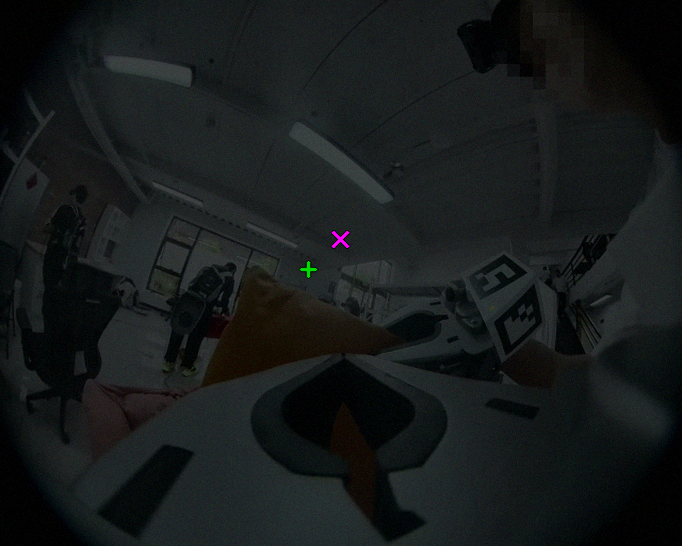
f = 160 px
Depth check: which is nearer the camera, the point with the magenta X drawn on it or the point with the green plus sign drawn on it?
the point with the magenta X drawn on it
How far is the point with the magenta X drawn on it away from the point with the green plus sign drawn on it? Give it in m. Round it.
approx. 2.3 m
